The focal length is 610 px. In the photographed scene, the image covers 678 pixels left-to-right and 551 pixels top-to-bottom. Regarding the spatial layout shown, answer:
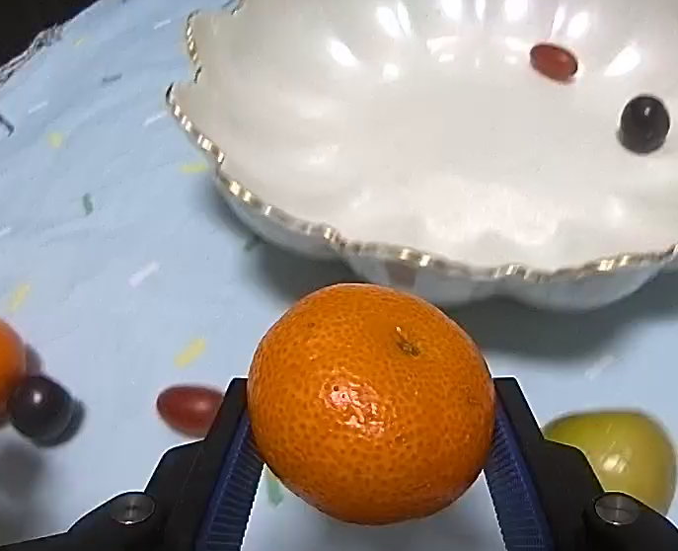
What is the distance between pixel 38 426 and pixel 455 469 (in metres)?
0.169

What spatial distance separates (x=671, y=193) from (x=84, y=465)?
270mm

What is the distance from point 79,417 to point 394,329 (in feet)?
0.550

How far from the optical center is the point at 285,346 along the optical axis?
105 millimetres

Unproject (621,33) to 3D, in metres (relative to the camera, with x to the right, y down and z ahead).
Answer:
(0.161, -0.137, 0.304)

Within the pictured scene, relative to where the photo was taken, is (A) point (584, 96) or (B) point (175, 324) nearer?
(B) point (175, 324)

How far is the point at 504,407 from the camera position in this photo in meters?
0.105

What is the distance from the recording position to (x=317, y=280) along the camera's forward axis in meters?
0.253

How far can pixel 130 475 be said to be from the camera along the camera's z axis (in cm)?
20.4

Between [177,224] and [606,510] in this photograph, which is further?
[177,224]

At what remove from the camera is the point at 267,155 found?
275mm

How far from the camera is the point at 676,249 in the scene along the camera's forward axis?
17.0 centimetres

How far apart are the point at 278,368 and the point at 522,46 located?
29.7 cm

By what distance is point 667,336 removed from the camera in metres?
0.214

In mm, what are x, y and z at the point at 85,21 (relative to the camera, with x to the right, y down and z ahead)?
(-201, -194, 420)

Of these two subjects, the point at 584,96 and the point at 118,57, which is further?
the point at 118,57

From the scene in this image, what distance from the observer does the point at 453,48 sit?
1.111ft
